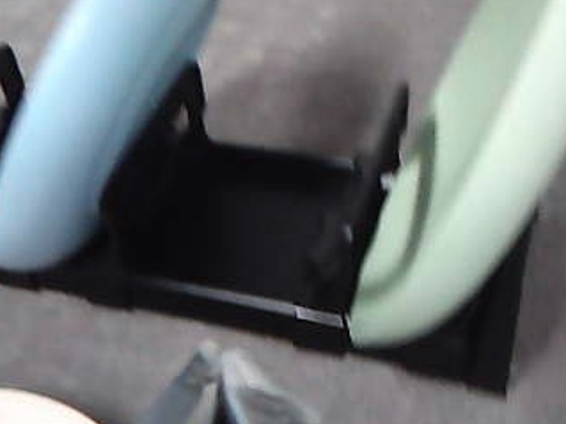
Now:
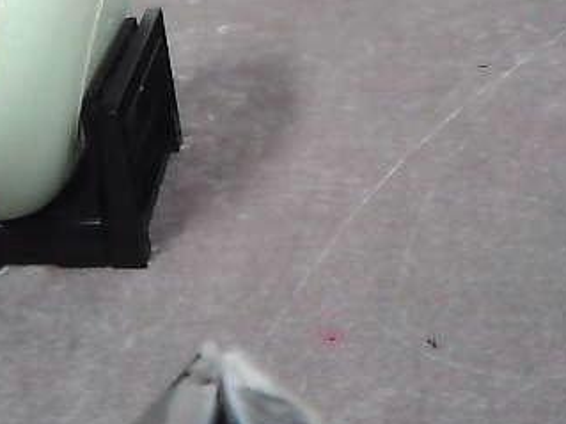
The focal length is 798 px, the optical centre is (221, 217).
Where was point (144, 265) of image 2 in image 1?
[503, 391]
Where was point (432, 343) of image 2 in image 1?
out of view
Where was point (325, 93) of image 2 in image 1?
out of view
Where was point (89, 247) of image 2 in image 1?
[446, 364]
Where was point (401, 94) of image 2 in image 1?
out of view
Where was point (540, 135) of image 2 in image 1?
out of view
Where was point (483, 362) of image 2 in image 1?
out of view
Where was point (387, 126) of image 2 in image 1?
out of view
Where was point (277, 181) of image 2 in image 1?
out of view
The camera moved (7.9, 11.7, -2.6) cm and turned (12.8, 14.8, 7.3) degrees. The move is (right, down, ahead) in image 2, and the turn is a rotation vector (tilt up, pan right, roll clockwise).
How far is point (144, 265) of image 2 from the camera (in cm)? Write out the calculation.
Same point in image 1: (503, 391)
Lens distortion: small
Without the rotation = (503, 391) rotated by (-12.8, -14.8, -7.3) degrees = (329, 548)
Disparity in y = 548 - 265 = 283 px
Pixels from centre = 548 - 217 = 331 px
Depth = (focal length * move down - pixels from centre * move ahead) / disparity = (798 * 11.7 - 331 * (-2.6)) / 283 = (9336.6 - (-860.6)) / 283 = 10197.2 / 283 = 36.0 cm
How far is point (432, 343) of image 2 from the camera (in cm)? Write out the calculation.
Same point in image 1: out of view, so can't triangulate
Depth by eye ≈ 29.9 cm
